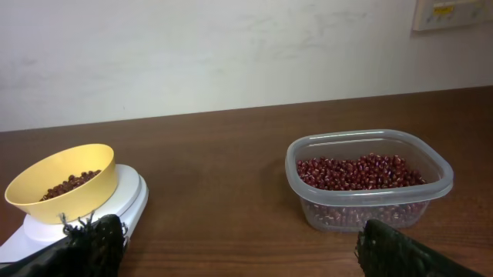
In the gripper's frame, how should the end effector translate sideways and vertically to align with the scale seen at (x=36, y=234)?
24.2 cm left, then 15.0 cm down
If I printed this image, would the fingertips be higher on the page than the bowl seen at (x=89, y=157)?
no
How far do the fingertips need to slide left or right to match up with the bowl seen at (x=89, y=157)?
22.8 cm left
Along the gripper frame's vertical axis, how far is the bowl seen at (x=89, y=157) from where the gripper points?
10.5 cm down
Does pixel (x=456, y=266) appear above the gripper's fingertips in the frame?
no
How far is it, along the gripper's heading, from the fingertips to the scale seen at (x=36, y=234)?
14.2 cm
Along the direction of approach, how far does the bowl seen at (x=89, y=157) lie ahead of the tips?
24.6 cm
